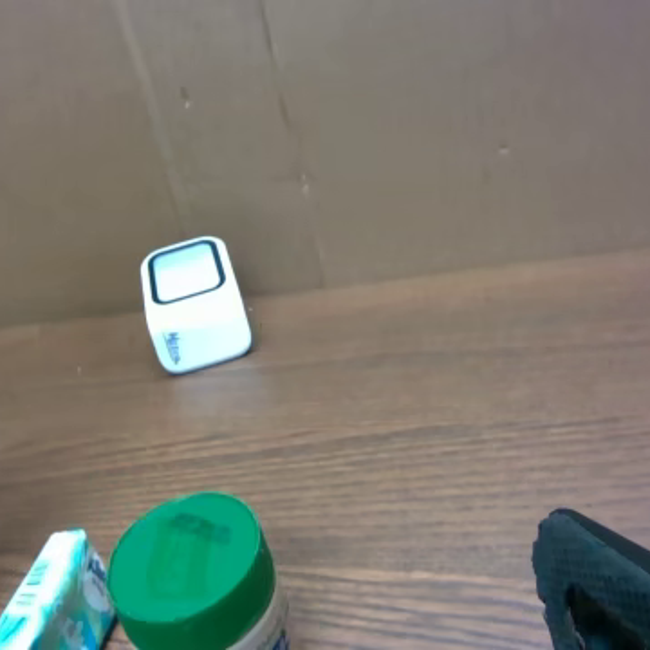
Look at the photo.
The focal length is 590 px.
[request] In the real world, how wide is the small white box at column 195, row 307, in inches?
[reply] 3.4 in.
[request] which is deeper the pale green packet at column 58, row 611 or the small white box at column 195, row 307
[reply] The small white box.
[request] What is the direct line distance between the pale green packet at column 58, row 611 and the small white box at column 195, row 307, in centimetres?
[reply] 30.1 cm.
